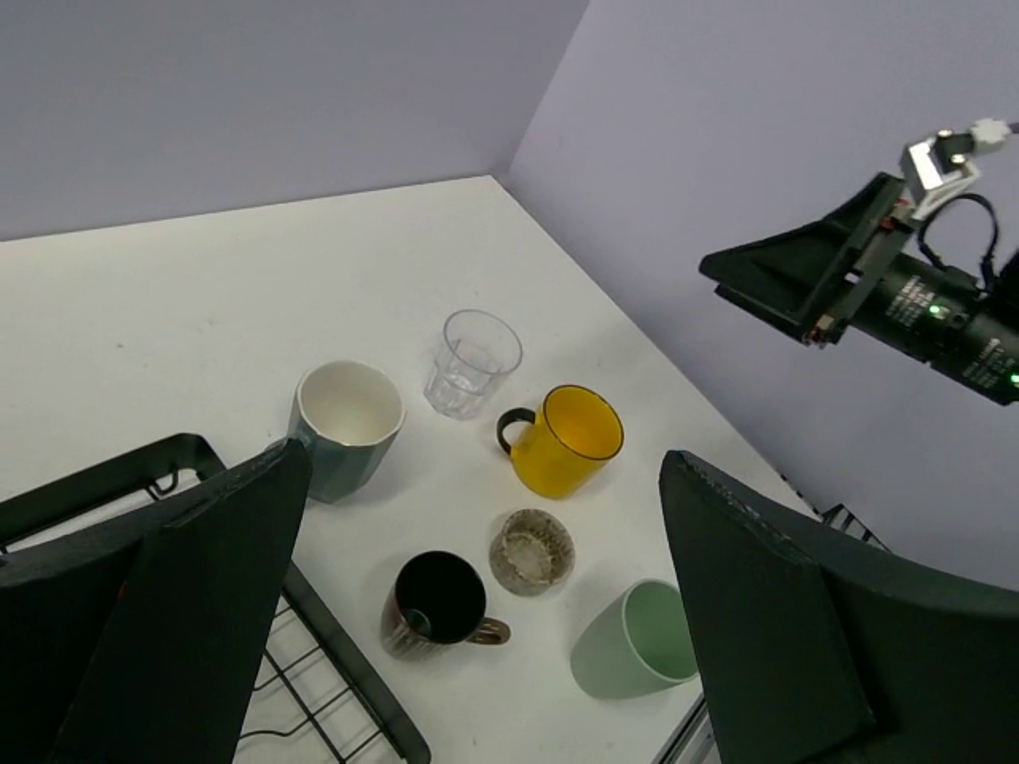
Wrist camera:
Operator: If the black mug at (437, 604) were turned to face toward the pale green tumbler, which way would it face in the image, left or right?
Robot: right
Operator: If the photo is flipped horizontally, on which side of the yellow mug at (546, 444) would the grey mug at (347, 413) appear: left or right?
Robot: right
Operator: If the column index for the grey mug at (347, 413) were accidentally copied from the beige-brown cup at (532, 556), would it be too small or too large, with columns numbered left to right?
Robot: too large
Operator: When shrinking the frame from the right edge only, which survives the crop longest, the black mug at (437, 604) or the pale green tumbler?
Robot: the black mug
